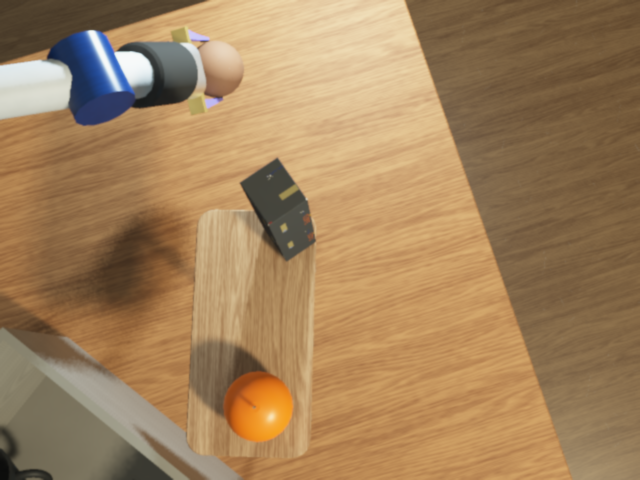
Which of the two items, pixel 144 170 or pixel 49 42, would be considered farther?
pixel 49 42

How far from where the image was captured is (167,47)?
86.3 centimetres

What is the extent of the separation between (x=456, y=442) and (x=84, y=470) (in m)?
0.492

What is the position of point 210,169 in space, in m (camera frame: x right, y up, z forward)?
(-0.153, 0.099, 1.163)

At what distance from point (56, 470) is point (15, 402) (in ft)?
0.348

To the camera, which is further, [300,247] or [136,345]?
[136,345]

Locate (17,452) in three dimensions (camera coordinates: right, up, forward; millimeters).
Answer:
(-402, -282, 1103)

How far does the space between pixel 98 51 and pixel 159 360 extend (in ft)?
1.606

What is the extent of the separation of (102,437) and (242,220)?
1.366 ft

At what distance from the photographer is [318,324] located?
3.682 feet

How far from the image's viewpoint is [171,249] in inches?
45.10

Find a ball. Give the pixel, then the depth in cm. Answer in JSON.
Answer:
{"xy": [220, 68], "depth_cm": 96.5}

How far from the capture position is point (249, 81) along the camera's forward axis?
1183mm

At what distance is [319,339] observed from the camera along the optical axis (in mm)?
1119

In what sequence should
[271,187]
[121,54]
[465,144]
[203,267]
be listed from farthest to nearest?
[465,144] > [203,267] > [121,54] > [271,187]

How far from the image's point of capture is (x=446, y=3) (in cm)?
197.4

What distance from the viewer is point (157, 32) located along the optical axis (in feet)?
3.936

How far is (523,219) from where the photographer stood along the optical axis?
1.881 meters
